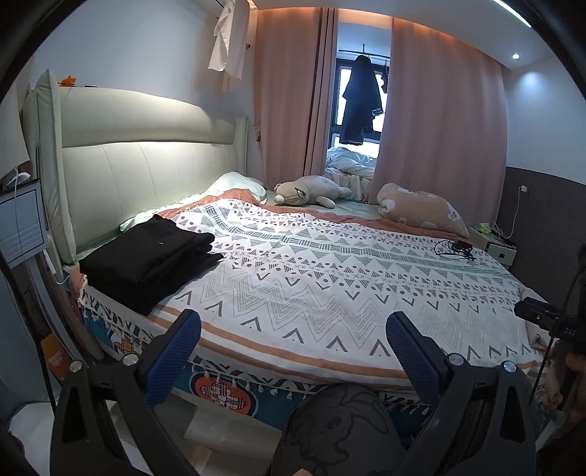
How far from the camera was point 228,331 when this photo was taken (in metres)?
0.366

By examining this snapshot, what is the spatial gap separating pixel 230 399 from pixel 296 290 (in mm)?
302

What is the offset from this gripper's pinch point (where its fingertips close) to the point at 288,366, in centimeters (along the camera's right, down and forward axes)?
(-0.4, 14.9, 18.7)

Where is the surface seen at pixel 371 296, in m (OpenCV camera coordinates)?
(0.201, 0.118, 0.527)

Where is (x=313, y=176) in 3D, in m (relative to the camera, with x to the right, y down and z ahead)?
(0.169, -0.542, 1.638)

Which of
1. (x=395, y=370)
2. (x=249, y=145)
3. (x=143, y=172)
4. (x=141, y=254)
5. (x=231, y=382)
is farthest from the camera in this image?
(x=249, y=145)

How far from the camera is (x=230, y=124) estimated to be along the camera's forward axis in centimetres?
160.6

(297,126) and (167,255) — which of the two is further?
(297,126)

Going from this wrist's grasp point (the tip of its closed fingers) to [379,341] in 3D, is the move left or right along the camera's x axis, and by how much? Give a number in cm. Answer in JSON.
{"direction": "right", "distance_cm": 16.7}

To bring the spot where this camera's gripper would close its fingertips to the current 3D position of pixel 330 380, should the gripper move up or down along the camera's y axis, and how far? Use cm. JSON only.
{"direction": "down", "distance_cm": 17.7}

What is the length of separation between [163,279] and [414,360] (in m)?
0.483

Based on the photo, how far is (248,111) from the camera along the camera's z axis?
5.864 feet

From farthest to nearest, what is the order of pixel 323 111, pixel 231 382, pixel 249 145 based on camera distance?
pixel 249 145, pixel 323 111, pixel 231 382

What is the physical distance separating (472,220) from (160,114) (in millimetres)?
2587

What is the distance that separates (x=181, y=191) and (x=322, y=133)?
121.8 cm

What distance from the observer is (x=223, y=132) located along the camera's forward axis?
1538mm

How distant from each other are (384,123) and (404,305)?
163.0 cm

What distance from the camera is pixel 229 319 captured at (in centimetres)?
39.2

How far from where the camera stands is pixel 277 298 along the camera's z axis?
1.595 feet

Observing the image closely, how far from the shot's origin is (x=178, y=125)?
1037mm

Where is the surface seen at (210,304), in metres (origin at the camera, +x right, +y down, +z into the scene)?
(-0.163, 0.113, 0.426)

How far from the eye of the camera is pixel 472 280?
0.633 meters

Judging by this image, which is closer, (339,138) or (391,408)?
(391,408)

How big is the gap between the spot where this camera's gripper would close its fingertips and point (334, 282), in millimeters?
466

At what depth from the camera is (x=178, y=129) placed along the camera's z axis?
104.8cm

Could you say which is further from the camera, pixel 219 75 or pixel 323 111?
pixel 323 111

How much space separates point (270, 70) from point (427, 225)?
1.775 metres
